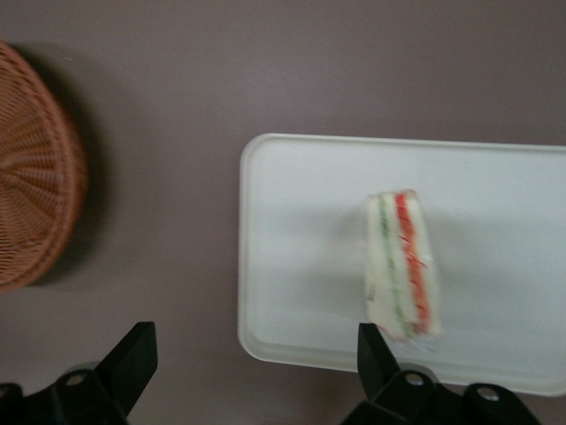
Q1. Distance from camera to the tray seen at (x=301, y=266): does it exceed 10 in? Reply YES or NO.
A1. YES

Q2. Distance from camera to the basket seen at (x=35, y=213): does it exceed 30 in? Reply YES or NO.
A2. NO

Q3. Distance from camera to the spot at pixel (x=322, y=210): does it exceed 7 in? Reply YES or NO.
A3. YES

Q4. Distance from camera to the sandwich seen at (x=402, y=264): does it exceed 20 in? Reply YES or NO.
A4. NO

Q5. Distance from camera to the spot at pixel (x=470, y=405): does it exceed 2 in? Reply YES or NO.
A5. YES

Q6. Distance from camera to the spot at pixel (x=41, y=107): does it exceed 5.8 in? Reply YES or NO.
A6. YES

